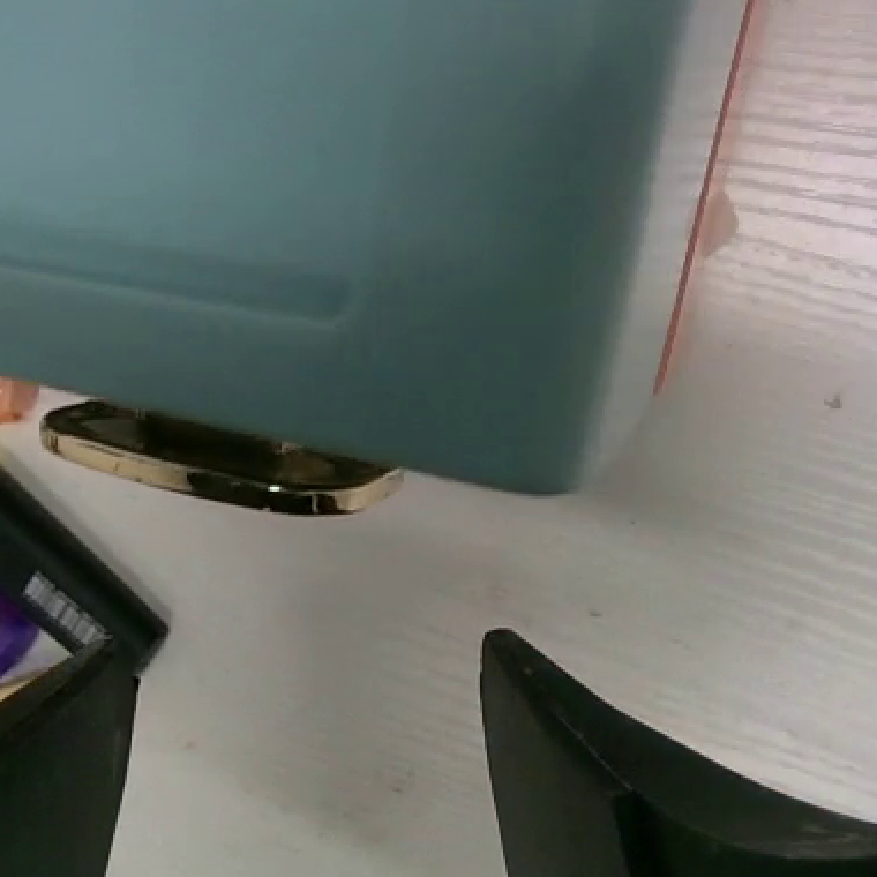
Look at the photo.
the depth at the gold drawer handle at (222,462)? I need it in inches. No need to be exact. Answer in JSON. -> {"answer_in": 4}
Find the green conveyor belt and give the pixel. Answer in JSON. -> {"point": null}
